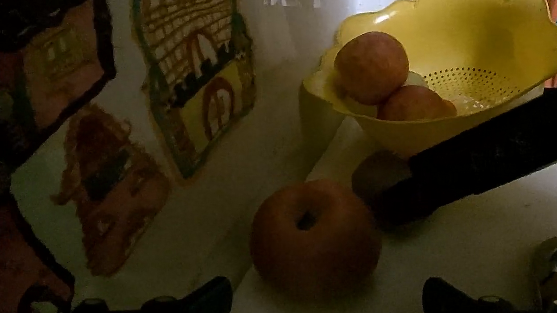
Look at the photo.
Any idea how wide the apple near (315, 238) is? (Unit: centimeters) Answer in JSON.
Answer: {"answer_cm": 6.7}
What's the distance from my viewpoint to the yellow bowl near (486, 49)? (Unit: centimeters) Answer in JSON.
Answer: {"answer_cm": 29.0}
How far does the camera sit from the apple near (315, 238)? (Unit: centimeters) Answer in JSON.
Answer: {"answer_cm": 15.7}
